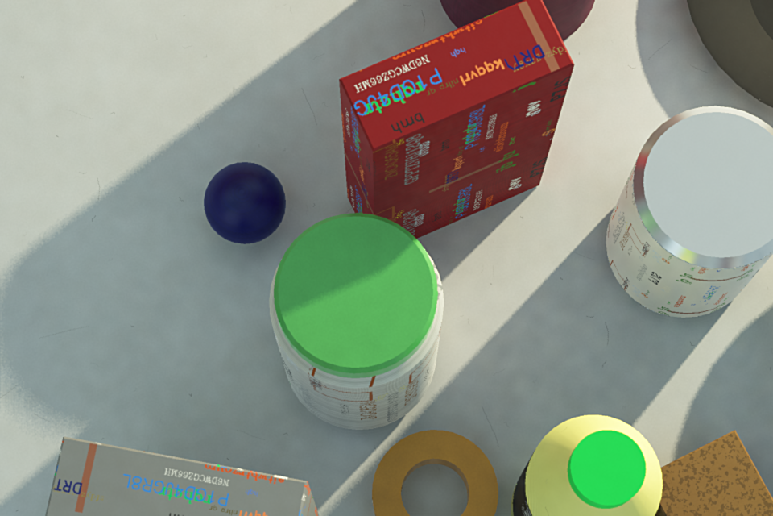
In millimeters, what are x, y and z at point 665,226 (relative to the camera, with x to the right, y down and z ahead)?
(121, -14, 799)

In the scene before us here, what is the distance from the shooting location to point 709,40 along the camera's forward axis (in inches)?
36.20

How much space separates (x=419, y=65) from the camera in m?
0.74

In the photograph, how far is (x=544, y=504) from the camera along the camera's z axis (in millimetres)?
764

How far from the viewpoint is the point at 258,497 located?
0.71 meters

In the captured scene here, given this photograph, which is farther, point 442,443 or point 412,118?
point 442,443

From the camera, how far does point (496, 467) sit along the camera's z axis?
34.79 inches

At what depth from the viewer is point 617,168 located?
0.92 metres

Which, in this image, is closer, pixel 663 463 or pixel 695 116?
pixel 695 116

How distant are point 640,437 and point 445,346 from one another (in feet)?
0.49

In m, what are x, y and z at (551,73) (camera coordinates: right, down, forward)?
(0.067, -0.074, 0.745)

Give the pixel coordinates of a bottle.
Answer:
[590, 472]

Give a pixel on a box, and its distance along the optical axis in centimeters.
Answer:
(455, 119), 74.6 centimeters

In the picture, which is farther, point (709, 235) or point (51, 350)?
point (51, 350)

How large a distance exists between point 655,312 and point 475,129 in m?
0.18

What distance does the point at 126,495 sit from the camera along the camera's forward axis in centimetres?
71.1

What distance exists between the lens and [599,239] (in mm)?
911

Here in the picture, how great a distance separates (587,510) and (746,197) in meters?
0.16

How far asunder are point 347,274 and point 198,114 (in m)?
0.20
